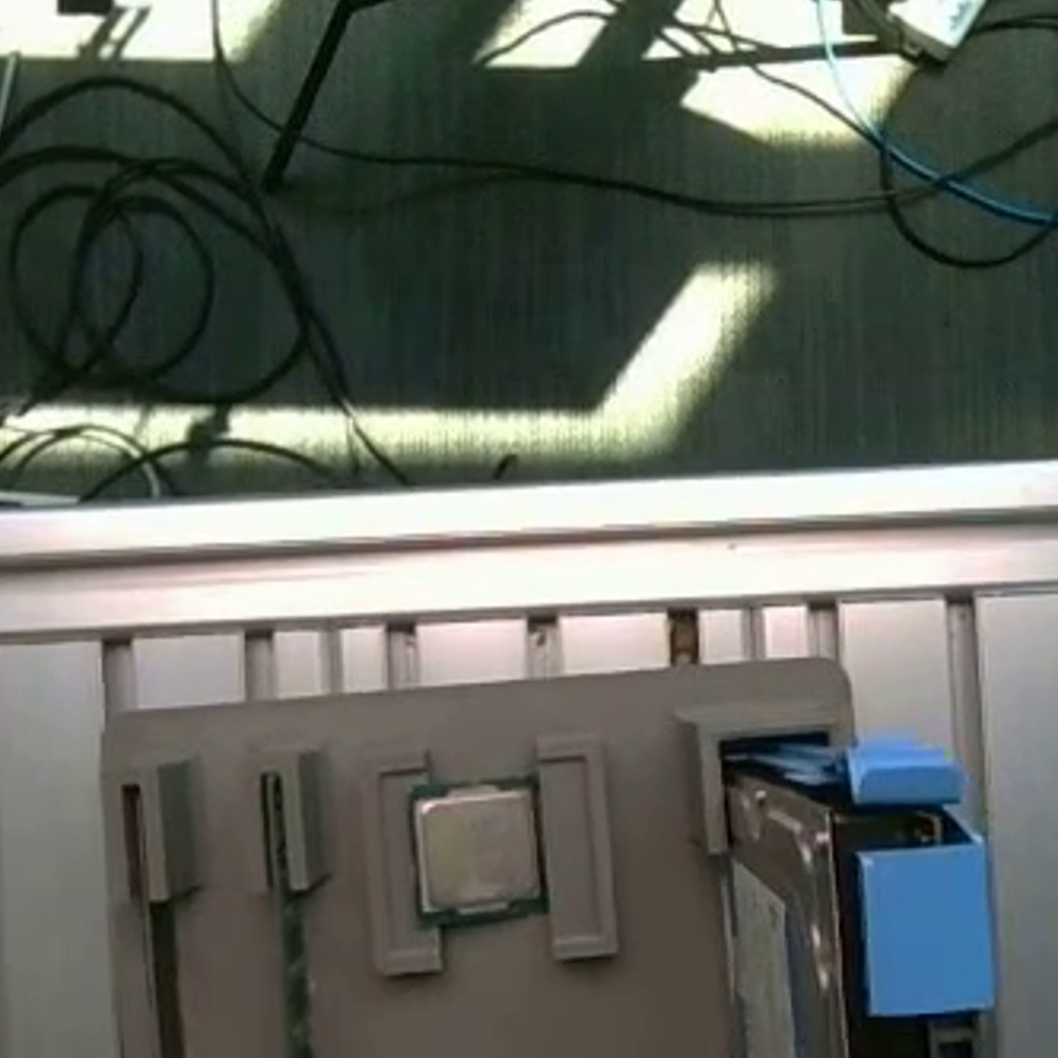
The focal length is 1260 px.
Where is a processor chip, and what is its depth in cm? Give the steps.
Location: (471, 830)
Edges: (472, 785), (482, 915)
Size in the image = √((482 - 472)² + (915 - 785)²) = 130 px
Actual size ≈ 3.5 cm
Distance = focal length · actual size / size in the image = 1260 · 3.5 / 130 = 33.9 cm
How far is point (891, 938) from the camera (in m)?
0.196
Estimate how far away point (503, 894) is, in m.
0.339
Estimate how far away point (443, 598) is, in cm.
35.6
